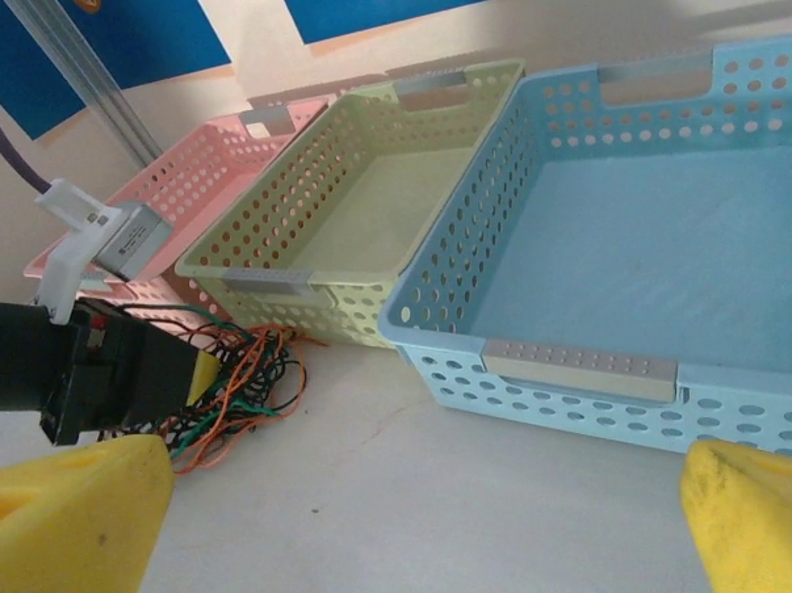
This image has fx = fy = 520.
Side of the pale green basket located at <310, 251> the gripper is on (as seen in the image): right
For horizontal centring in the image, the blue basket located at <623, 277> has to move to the left.
